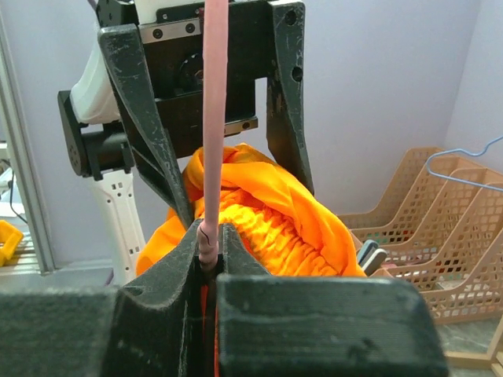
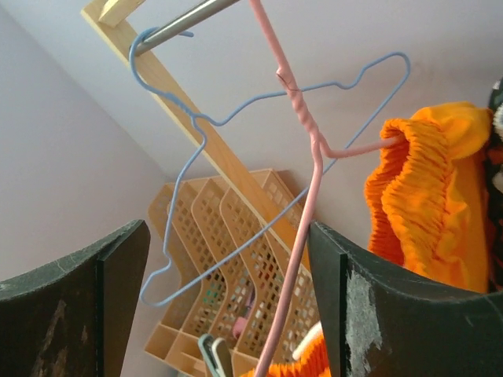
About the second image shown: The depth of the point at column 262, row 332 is 65.5 centimeters.
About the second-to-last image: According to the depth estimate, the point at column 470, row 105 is 83.8 centimeters from the camera.
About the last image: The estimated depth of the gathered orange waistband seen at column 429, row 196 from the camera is 21.6 centimeters.
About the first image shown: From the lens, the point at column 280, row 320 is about 3.2 centimeters away.
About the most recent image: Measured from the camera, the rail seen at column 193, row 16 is 20.6 centimeters away.
